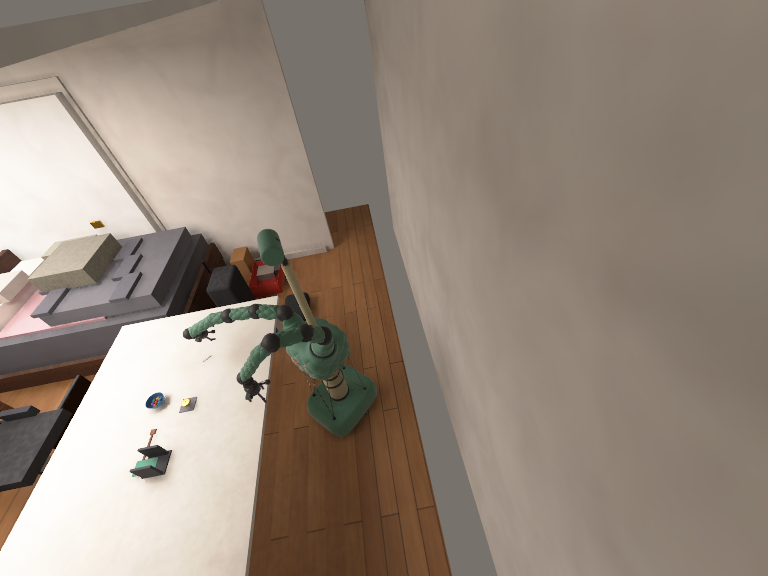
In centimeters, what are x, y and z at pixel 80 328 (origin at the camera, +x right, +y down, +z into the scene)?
(-284.9, 38.0, 311.3)

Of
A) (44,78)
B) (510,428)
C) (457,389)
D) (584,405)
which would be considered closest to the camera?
(584,405)

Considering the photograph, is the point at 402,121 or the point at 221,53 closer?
the point at 402,121

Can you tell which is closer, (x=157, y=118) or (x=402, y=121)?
(x=402, y=121)

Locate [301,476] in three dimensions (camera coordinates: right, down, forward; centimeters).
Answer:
(-63.9, 146.1, 256.9)

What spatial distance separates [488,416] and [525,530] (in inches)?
16.64

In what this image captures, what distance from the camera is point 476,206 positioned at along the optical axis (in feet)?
3.643

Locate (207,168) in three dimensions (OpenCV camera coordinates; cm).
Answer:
(-192.9, -130.6, 362.3)

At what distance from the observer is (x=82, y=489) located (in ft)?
6.498

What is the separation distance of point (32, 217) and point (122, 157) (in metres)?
1.260

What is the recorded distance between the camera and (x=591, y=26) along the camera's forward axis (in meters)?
0.479

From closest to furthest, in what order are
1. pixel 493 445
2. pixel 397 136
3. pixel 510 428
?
pixel 510 428 < pixel 493 445 < pixel 397 136

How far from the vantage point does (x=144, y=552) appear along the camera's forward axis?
1.714m

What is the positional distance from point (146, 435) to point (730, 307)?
110.83 inches

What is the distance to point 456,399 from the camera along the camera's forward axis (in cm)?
225.8

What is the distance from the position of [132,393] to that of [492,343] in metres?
2.600

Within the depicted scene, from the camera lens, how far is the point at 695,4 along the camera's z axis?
0.340 m

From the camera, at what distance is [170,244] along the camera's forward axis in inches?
142.58

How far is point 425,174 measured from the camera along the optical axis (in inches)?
71.83

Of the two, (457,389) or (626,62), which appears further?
(457,389)

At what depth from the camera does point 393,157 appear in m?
3.105

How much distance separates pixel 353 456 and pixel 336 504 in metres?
0.339

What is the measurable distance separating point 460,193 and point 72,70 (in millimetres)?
3754
